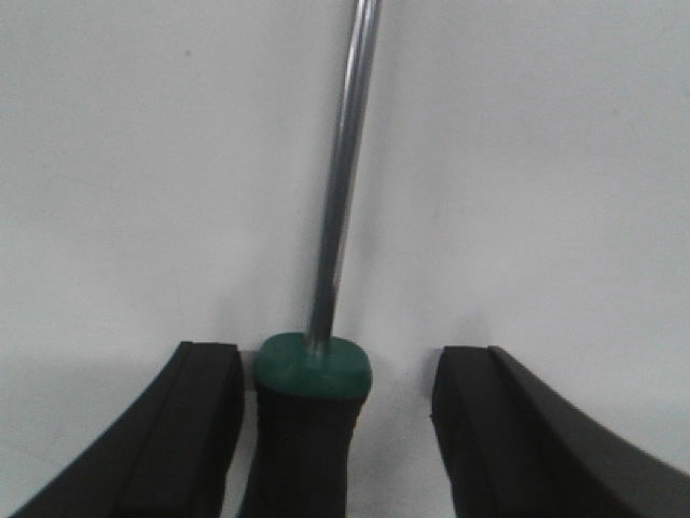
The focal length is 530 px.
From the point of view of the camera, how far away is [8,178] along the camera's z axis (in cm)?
12.0

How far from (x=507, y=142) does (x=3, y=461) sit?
0.471ft

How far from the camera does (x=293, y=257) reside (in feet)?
0.39

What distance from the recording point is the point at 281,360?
0.11 m

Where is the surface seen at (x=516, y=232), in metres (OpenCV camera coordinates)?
(0.037, -0.002, 0.116)

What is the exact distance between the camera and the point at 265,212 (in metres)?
0.12

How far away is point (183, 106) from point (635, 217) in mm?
99

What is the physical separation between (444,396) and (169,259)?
0.07 meters

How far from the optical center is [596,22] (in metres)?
0.11

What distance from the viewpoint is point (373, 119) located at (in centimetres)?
11.3

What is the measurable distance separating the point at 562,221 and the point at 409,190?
0.03 metres

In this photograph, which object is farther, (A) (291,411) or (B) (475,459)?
(A) (291,411)

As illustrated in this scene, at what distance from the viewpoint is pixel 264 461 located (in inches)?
4.25

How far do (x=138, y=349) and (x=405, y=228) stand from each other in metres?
0.07

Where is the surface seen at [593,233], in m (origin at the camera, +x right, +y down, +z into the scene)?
(0.053, -0.002, 0.115)

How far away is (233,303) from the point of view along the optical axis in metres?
0.12

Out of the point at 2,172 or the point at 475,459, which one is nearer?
the point at 475,459

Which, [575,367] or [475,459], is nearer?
[475,459]

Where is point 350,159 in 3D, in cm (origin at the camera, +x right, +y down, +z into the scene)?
(0.1, -1.7, 11.1)

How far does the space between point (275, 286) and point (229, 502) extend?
0.05 m

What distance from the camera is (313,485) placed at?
106mm
